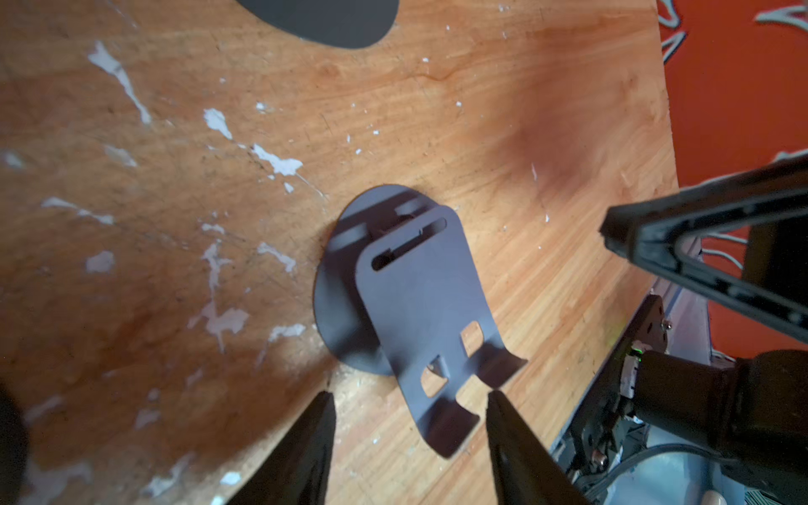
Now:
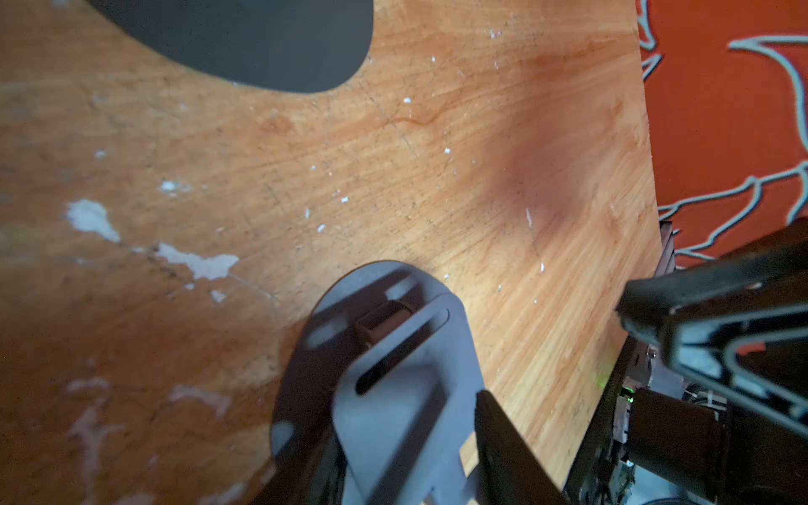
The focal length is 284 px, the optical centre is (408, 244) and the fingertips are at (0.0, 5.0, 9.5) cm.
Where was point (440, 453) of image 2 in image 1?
[443, 328]
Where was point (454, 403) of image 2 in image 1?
[452, 292]
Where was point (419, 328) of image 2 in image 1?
[421, 231]
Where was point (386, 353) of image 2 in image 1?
[395, 244]
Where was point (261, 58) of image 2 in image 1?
[317, 20]
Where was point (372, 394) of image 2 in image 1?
[384, 271]
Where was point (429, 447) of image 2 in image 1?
[436, 320]
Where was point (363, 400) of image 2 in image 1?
[378, 274]
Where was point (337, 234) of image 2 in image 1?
[370, 158]
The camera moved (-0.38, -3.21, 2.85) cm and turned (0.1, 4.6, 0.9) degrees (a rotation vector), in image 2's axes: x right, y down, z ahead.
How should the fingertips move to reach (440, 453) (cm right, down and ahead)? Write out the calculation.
Same point in image 1: (443, 328)
Lens distortion: small
Without the rotation = (443, 328) rotated by (-0.1, -4.6, -0.9) degrees = (421, 328)
Disparity in y = 328 - 453 = -125 px
Pixels from centre = 328 - 244 = 84 px
Depth = (focal length * move down - pixels from centre * move ahead) / disparity = (284 * (-3.21) - 84 * 2.85) / (-125) = (-911.64 - 239.4) / (-125) = -1151.04 / (-125) = 9.2 cm
Right of the camera ≈ 1.1 cm
Down from the camera ≈ 6.4 cm
Offset = (right, down, depth) - fingertips = (1.1, 6.4, 9.2) - (0.0, 5.0, 9.5) = (1.1, 1.4, -0.3) cm
Between the fingers? maybe
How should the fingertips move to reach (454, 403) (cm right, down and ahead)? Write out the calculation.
Same point in image 1: (452, 292)
Lens distortion: small
Without the rotation = (452, 292) rotated by (-0.1, -4.6, -0.9) degrees = (430, 292)
Disparity in y = 292 - 403 = -111 px
Pixels from centre = 292 - 244 = 48 px
Depth = (focal length * move down - pixels from centre * move ahead) / disparity = (284 * (-3.21) - 48 * 2.85) / (-111) = (-911.64 - 136.8) / (-111) = -1048.44 / (-111) = 9.4 cm
Right of the camera ≈ 1.5 cm
Down from the camera ≈ 5.0 cm
Offset = (right, down, depth) - fingertips = (1.5, 5.0, 9.4) - (0.0, 5.0, 9.5) = (1.5, 0.0, -0.1) cm
Between the fingers? yes
